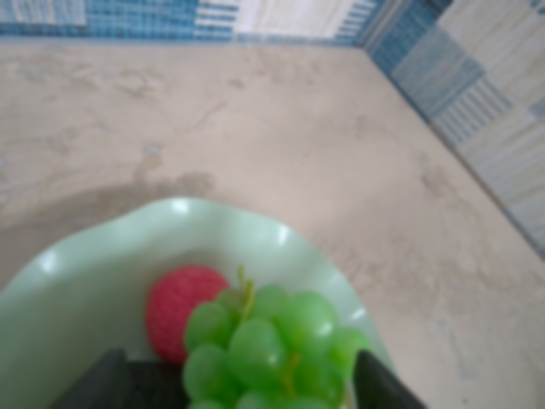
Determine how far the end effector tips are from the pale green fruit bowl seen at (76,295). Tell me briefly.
Roughly 98 mm.
